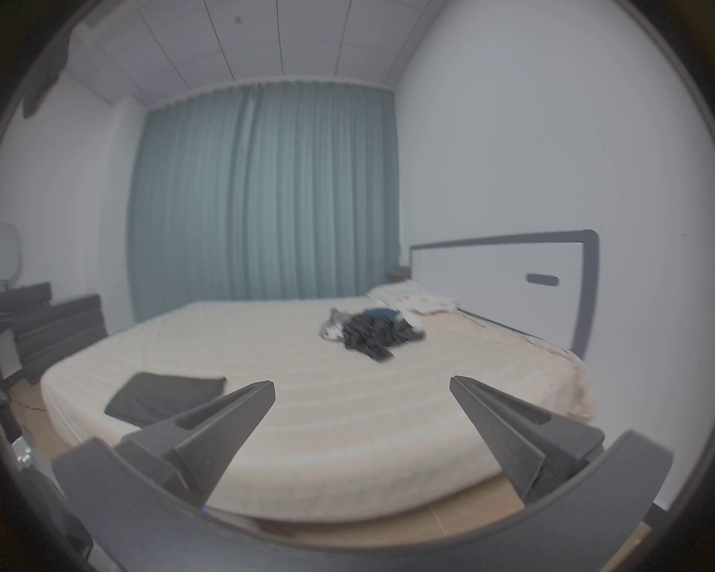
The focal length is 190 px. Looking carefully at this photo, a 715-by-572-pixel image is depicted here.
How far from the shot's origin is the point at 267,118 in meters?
1.573

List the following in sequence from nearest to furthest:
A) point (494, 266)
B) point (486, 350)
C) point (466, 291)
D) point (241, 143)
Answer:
point (486, 350) → point (494, 266) → point (466, 291) → point (241, 143)

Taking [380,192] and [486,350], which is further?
[380,192]

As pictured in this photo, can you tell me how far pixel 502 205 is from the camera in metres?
0.779

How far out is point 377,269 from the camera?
81.88 inches

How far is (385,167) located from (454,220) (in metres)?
1.173

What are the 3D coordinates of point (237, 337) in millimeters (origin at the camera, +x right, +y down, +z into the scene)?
(-580, 245, 823)

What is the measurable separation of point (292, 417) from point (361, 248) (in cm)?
176.7

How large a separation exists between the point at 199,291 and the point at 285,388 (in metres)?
1.935

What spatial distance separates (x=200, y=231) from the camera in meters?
1.610

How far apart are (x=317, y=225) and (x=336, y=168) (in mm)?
642

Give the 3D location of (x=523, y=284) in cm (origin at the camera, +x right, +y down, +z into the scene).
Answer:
(73.7, -0.8, 69.4)

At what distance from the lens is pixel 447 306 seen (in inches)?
44.65

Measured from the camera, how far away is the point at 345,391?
48.3 centimetres

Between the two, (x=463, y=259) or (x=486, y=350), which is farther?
(x=463, y=259)

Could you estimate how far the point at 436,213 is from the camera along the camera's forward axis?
1361mm

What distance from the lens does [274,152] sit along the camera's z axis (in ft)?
5.442

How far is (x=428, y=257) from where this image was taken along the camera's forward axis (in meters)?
1.498

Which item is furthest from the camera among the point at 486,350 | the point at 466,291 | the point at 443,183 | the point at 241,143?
the point at 241,143

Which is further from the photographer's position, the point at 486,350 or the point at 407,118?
the point at 407,118

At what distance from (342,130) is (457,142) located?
133.8 cm

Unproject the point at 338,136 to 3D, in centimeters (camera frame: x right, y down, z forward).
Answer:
(-19.9, -160.8, 175.2)

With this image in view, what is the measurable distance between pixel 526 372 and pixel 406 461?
0.469 metres
